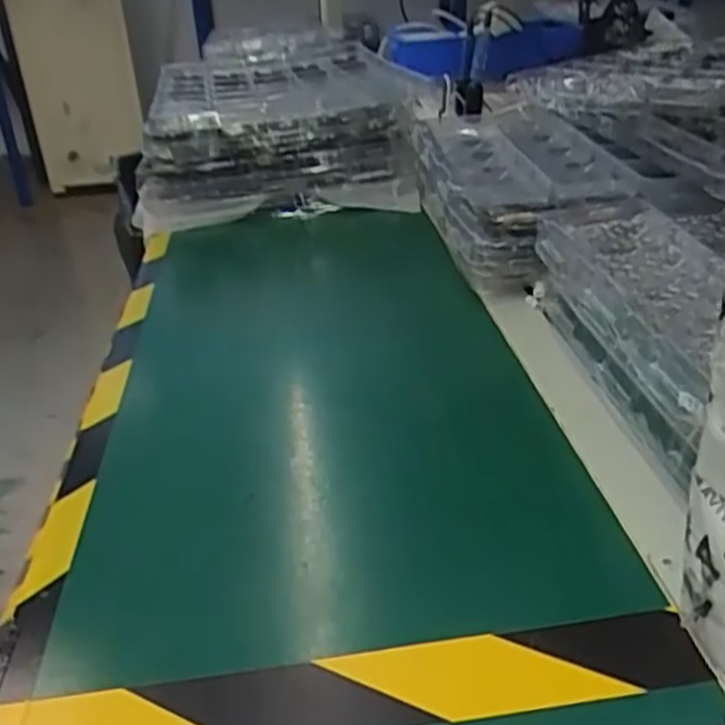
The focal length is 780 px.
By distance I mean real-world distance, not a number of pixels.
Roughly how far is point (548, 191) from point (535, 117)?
213mm

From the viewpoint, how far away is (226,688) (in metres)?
0.321

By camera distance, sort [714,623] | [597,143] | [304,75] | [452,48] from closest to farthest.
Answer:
[714,623]
[597,143]
[304,75]
[452,48]

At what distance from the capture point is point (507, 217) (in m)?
0.601

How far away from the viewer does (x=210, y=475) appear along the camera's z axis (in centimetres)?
121.9

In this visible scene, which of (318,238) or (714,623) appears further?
(318,238)

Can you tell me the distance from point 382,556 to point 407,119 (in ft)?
1.990

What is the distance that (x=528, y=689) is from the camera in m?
0.315

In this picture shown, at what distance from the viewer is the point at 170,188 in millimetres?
828

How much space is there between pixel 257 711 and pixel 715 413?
0.699ft

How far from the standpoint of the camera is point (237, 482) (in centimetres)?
114.4

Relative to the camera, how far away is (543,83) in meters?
0.680

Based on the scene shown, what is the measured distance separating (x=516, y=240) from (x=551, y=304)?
0.202 ft

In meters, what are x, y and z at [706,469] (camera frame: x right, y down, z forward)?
(0.131, 0.041, 0.295)

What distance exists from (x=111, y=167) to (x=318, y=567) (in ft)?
6.757

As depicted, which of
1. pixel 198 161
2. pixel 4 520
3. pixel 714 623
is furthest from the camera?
pixel 4 520

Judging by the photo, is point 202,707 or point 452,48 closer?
point 202,707

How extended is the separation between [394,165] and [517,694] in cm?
64.8

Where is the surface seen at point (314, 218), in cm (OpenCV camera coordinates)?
(-5.4, -16.1, 86.6)

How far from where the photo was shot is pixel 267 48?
118.2 cm

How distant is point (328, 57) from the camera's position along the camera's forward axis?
1.024 metres

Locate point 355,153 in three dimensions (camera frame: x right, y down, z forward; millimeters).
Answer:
(-8, -220, 817)

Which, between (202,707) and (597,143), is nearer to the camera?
(202,707)
